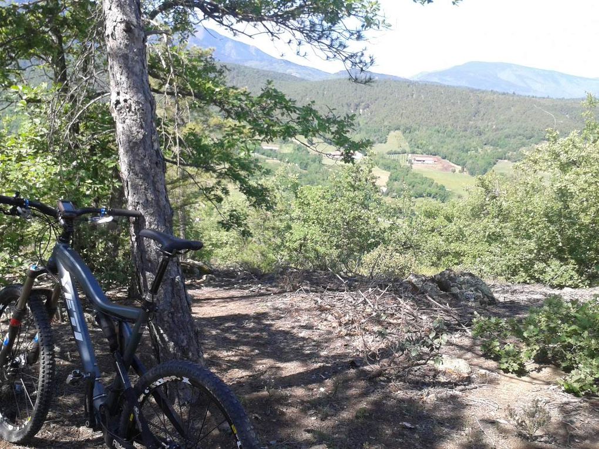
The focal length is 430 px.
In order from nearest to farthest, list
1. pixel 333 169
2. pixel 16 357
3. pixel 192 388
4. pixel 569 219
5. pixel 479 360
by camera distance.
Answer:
pixel 192 388, pixel 16 357, pixel 479 360, pixel 569 219, pixel 333 169

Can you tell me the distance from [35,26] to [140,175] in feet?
14.5

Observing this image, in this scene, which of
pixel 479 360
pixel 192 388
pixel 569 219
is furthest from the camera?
pixel 569 219

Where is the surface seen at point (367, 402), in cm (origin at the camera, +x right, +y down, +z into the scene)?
(51, 135, 330)

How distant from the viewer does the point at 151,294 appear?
2.04 m

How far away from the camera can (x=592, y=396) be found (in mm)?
3322

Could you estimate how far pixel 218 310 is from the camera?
20.5 ft

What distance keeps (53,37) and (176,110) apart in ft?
14.4

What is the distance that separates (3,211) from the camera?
2465 millimetres

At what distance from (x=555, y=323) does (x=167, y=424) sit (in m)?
3.33

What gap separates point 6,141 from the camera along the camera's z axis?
193 inches

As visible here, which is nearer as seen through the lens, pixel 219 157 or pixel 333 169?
pixel 219 157

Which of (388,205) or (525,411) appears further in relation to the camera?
(388,205)

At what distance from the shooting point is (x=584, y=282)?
10781mm

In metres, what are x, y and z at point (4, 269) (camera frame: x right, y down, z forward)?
(-2.79, 0.42, 4.11)

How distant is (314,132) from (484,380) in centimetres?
423

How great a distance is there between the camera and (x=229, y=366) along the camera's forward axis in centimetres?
404

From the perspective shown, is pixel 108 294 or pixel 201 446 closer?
pixel 201 446

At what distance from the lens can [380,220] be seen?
27.7 metres

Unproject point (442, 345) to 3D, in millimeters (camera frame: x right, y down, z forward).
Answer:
(1375, 1169, 4184)

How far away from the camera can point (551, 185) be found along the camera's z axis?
1569 cm

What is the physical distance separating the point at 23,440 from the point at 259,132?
16.5 ft

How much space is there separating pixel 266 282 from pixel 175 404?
17.1 ft
